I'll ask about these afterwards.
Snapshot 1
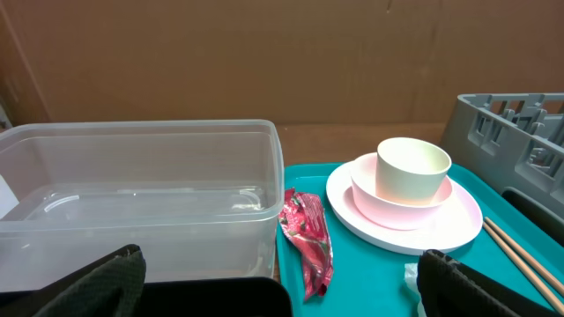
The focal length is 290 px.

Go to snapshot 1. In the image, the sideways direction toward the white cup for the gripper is right.
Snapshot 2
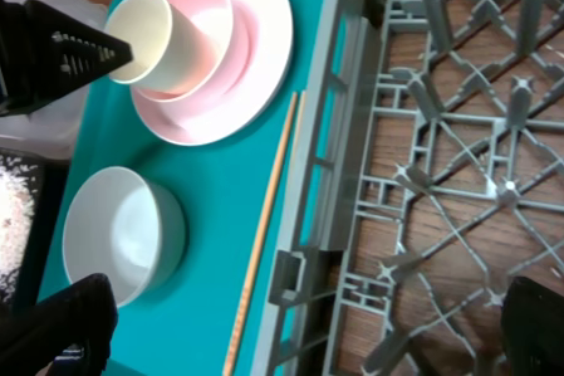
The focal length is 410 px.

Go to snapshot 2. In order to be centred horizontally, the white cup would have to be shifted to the right.
